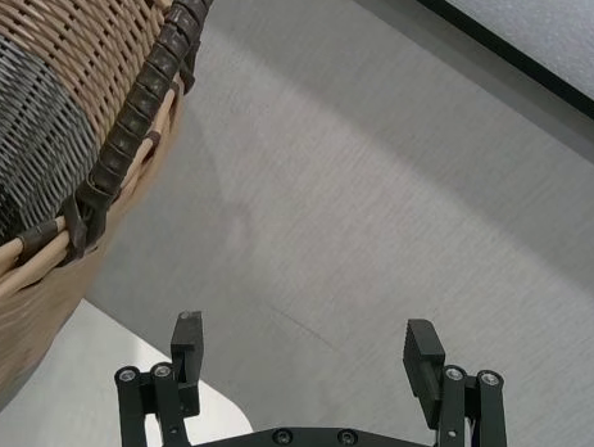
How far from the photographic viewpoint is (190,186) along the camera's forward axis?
553mm

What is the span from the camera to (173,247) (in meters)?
0.596

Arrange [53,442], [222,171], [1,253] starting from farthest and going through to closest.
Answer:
[222,171] → [53,442] → [1,253]

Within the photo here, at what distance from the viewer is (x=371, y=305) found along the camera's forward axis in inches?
22.00

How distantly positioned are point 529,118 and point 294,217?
240 mm

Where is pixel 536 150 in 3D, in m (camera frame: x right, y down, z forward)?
(0.208, -0.063, 0.445)

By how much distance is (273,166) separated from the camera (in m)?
0.517

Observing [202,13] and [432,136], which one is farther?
[432,136]

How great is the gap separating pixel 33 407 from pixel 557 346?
0.488 metres

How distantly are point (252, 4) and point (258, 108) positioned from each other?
0.097 metres

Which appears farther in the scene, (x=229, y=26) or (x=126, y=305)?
(x=126, y=305)

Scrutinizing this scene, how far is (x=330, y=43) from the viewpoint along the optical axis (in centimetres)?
45.1

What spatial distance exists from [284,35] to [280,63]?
2.6 cm

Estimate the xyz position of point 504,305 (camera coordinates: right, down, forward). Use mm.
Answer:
(206, 80, 517)

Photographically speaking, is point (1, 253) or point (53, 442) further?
point (53, 442)

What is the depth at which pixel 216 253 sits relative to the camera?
58.3 cm

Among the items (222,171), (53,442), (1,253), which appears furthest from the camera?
(222,171)

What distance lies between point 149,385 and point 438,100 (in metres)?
0.382

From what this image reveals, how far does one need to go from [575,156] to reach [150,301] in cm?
49.7

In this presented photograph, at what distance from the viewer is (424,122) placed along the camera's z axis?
46.0 centimetres

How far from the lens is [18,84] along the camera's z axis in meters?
0.402

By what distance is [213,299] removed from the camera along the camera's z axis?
61.4 centimetres

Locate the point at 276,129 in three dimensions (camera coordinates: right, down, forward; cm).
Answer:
(-2.1, -9.4, 49.9)
